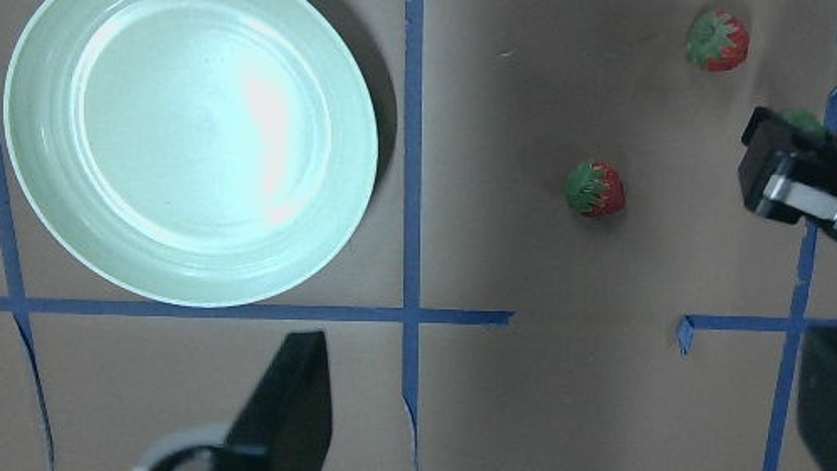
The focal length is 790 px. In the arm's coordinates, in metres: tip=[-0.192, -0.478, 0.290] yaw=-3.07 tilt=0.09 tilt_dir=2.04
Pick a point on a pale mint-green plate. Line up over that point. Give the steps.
Pale mint-green plate: pixel (187, 110)
Going straight down, the gripper lands at: (520, 81)
Offset right in the picture ≈ -0.184 m
Offset up in the picture ≈ -0.010 m
Picture right, in the arm's axes = (cos(yaw), sin(yaw)) = (cos(-3.07), sin(-3.07)) = (-0.997, -0.072)
Picture up, in the arm's axes = (-sin(yaw), cos(yaw)) = (0.072, -0.997)
Move = offset right × picture right + offset up × picture up = -0.184 × (-0.997, -0.072) + (-0.010) × (0.072, -0.997) = (0.183, 0.023) m
New position = tip + move = (-0.192, -0.478) + (0.183, 0.023) = (-0.009, -0.455) m
Distance to move = √(0.183² + 0.023²) = 0.184 m
Already lined up (within 0.02 m)? 0.184 ≥ 0.02, so no
